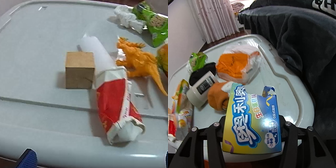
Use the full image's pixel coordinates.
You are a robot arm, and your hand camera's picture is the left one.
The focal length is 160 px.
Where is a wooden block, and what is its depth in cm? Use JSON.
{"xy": [80, 69], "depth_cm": 18.2}
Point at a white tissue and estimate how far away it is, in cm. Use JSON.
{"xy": [127, 19], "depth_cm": 31.3}
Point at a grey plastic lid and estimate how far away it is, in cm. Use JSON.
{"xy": [10, 42], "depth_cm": 25.6}
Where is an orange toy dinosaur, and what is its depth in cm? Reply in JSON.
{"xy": [140, 60], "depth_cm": 21.5}
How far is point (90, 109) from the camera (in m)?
0.191
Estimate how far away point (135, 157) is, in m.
0.158
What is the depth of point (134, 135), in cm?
15.2
